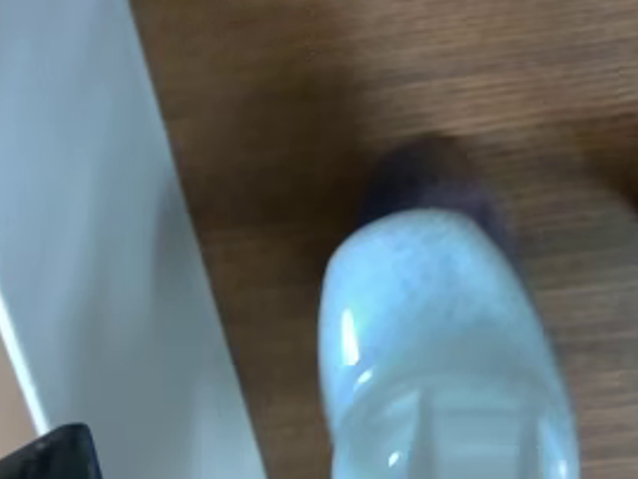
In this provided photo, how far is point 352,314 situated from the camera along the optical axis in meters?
0.14

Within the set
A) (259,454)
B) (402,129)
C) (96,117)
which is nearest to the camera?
(96,117)

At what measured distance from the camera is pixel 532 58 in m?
0.23

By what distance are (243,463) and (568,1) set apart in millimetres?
177

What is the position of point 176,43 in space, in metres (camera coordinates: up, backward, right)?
(0.060, -0.241, -0.042)

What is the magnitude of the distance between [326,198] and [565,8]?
3.74 inches

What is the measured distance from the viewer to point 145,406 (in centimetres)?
20.3

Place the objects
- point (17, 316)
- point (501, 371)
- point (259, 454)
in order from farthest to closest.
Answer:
point (259, 454), point (17, 316), point (501, 371)

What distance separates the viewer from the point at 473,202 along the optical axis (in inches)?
9.48

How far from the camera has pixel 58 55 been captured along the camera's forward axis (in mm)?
191

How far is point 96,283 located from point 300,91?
8.7 cm

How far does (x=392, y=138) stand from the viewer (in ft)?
0.79

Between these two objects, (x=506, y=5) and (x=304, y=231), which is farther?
(x=304, y=231)

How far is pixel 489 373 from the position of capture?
12.5 centimetres

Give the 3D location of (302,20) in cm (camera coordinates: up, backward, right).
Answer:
(6.6, -23.3, -0.5)

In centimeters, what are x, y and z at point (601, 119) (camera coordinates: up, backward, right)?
(3.7, -22.7, 8.8)

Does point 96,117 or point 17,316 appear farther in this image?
point 96,117

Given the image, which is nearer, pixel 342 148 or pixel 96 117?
pixel 96 117

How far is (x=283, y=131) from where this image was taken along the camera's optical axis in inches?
9.61

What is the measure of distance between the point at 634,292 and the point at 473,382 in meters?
0.14

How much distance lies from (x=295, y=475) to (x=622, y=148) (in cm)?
15.7

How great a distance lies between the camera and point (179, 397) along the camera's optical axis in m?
0.22
